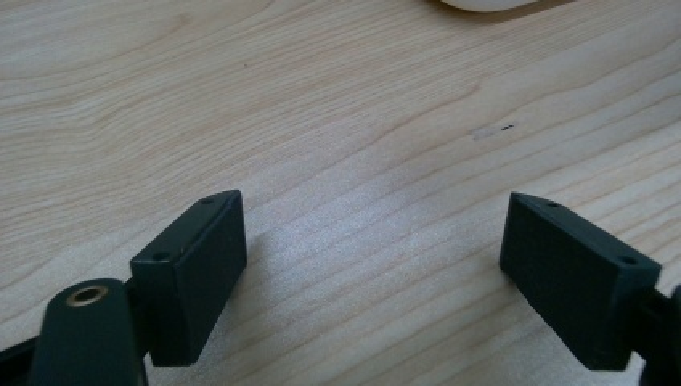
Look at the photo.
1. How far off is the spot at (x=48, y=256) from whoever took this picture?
10.3 cm
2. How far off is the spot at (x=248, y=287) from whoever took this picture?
10.0 cm
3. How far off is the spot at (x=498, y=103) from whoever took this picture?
13.3 cm
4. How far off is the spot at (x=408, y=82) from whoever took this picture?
13.8 cm
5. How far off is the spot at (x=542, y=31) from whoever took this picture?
15.3 cm
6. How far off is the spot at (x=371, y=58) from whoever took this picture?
14.4 cm
